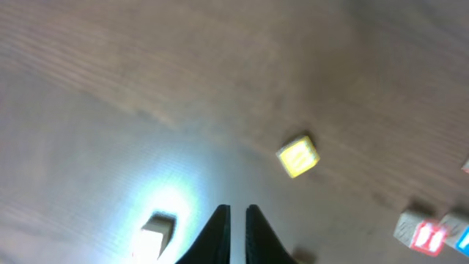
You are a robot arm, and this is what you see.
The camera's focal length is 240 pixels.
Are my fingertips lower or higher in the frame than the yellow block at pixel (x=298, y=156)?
lower
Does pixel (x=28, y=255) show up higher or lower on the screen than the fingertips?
lower
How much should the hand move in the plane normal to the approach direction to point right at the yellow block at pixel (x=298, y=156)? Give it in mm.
right 67 millimeters, down 63 millimeters
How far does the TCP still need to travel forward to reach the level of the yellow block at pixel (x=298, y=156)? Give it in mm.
147 millimeters
